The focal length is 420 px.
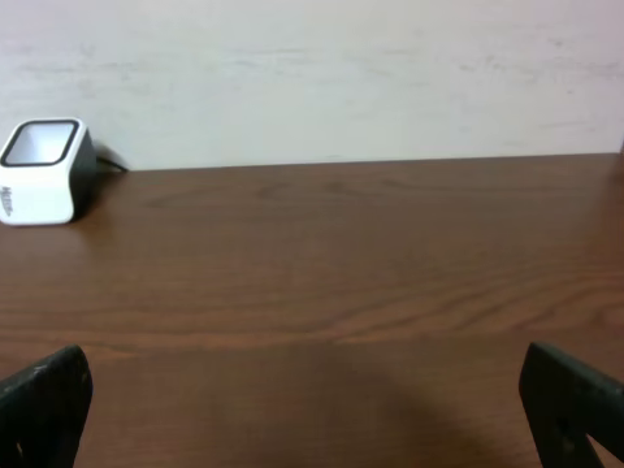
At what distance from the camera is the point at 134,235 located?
1.438ft

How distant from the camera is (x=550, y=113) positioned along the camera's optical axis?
1.932ft

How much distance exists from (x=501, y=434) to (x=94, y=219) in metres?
0.439

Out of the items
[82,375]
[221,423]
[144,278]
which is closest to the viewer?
[82,375]

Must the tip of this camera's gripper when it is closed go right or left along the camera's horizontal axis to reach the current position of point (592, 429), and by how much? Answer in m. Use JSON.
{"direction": "right", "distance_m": 0.054}

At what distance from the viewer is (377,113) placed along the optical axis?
1.867ft

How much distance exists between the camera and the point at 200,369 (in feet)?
0.959

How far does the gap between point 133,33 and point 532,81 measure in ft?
1.681

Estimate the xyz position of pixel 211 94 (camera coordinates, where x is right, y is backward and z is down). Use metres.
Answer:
(-0.130, -0.538, -0.180)

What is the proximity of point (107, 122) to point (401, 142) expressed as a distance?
0.398 m

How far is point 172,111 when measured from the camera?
0.545 meters

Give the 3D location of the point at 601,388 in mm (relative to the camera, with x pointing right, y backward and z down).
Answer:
(52, -77, 28)

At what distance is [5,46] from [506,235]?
0.612m

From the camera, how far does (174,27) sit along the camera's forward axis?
49.4cm

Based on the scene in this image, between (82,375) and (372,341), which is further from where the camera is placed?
(372,341)

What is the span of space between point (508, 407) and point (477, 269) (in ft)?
0.482

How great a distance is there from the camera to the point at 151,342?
313mm

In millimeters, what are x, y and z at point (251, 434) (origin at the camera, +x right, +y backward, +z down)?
(-36, -252, 121)

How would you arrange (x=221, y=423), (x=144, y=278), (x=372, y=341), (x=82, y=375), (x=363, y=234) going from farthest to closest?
(x=363, y=234) → (x=144, y=278) → (x=372, y=341) → (x=221, y=423) → (x=82, y=375)

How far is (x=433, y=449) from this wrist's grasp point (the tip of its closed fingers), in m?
0.190

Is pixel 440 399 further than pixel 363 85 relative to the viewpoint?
No

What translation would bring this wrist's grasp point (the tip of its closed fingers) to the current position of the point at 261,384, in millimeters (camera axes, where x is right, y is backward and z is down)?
(-31, -188, 67)

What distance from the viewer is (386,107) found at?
0.566 metres

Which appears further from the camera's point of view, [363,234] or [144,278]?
[363,234]

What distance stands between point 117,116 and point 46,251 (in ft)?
0.701

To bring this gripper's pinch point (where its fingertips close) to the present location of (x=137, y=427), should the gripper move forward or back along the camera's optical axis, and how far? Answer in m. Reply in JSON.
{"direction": "forward", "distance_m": 0.160}

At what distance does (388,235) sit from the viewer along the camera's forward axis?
438 mm
